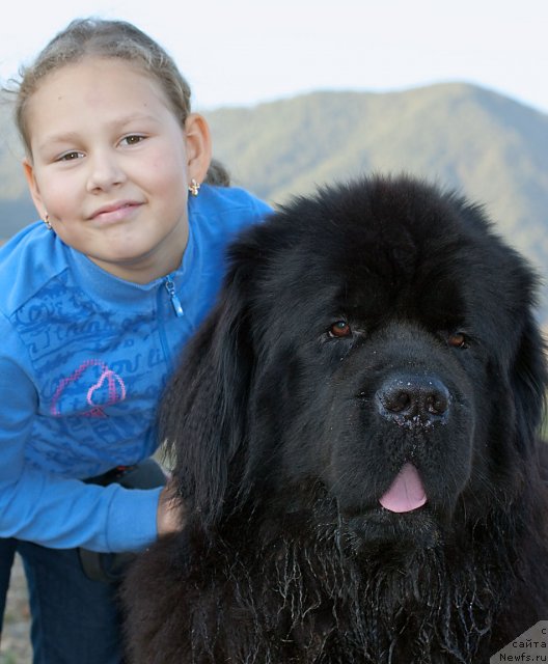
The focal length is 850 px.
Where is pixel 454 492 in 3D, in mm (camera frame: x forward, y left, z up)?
(1989, -420, -374)

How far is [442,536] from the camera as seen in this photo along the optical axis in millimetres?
2141

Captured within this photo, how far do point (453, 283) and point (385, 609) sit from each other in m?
0.87

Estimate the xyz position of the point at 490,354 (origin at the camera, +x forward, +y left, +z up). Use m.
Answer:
(2.18, -0.55, -0.06)

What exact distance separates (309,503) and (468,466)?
16.5 inches

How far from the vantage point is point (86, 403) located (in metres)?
2.55

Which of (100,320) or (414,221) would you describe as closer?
(414,221)

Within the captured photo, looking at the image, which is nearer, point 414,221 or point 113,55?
point 414,221

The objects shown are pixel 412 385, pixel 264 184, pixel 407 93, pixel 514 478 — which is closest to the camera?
pixel 412 385

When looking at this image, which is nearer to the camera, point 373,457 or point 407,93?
point 373,457

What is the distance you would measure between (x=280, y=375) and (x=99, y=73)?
1059 mm

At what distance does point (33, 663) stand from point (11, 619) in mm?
1212

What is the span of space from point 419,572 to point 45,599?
5.15 ft

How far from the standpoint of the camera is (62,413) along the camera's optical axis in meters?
2.56

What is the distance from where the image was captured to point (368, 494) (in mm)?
1962

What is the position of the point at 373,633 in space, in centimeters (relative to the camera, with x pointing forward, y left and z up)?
(225, -26, -79)

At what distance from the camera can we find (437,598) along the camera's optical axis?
2.24m

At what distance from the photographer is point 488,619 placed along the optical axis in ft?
7.31

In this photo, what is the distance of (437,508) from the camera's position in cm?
201

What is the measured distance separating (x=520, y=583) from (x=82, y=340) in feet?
4.61

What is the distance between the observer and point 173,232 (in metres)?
2.72

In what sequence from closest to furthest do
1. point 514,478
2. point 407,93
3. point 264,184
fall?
point 514,478 → point 264,184 → point 407,93

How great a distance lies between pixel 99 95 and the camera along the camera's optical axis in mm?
2455
